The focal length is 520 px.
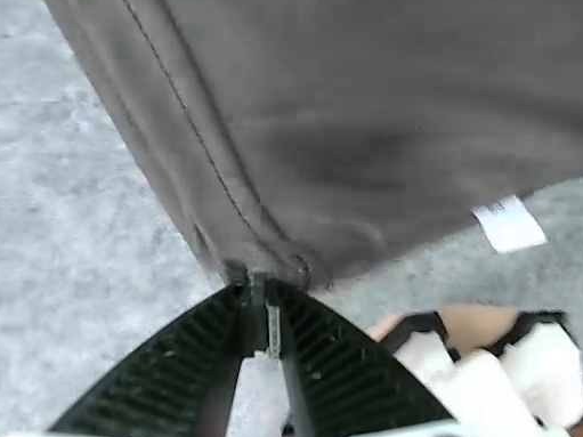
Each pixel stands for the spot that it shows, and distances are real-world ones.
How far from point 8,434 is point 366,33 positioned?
18.8 cm

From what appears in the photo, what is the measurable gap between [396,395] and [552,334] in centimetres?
14.0

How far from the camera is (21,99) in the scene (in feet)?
0.402

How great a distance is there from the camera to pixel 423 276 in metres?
0.184

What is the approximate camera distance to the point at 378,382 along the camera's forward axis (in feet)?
0.302

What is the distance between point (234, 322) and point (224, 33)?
0.064 meters

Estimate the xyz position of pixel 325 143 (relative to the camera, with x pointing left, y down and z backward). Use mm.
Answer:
(-9, -20, -138)

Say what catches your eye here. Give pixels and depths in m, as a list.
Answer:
- shirt [388,69]: 0.129 m

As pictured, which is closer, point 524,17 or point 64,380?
point 524,17

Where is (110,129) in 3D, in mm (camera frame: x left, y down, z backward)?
(46, -23, -131)

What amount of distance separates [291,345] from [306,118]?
58 mm

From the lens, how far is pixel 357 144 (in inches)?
5.53

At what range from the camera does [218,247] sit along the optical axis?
148mm

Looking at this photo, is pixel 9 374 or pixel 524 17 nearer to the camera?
pixel 524 17

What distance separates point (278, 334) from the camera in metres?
0.117

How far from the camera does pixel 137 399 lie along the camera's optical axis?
0.087 m

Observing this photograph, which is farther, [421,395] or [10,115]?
[10,115]

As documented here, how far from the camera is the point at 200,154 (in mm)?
134
